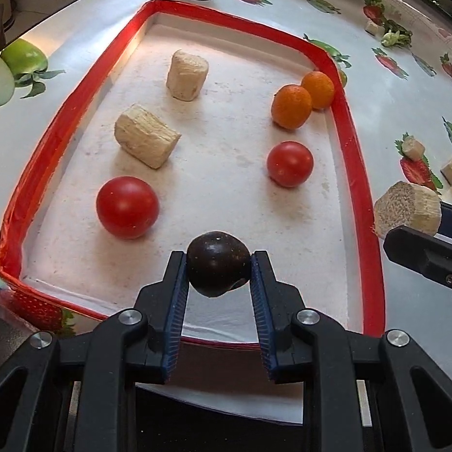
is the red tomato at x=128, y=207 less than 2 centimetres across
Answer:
no
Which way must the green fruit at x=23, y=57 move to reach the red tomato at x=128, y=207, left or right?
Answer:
right
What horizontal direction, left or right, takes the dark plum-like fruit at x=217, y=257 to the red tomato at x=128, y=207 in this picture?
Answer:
left
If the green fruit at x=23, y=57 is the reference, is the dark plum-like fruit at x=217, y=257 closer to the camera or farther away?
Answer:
closer
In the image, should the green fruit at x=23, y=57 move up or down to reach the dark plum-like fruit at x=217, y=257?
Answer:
down
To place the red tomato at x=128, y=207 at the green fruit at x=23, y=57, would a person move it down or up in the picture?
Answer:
up
